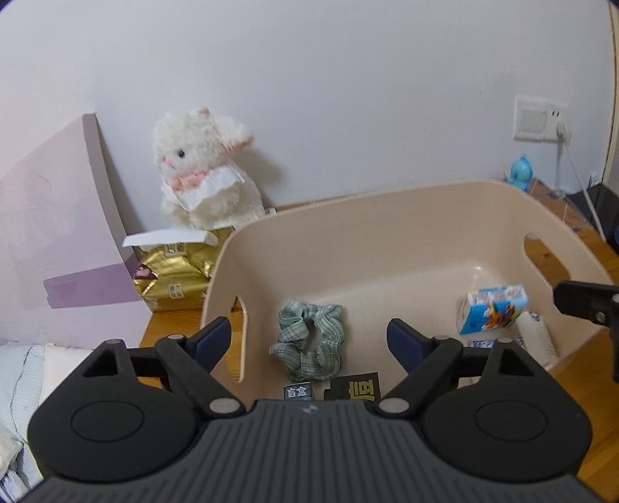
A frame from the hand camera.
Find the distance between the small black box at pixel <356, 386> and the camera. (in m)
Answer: 0.228
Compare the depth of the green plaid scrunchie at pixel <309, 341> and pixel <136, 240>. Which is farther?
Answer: pixel <136, 240>
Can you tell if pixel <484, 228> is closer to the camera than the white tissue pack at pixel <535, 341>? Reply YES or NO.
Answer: NO
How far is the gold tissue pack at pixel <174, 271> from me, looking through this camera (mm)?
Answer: 341
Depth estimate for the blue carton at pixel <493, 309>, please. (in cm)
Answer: 22.6
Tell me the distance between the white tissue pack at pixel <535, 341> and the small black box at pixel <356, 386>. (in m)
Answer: 0.175
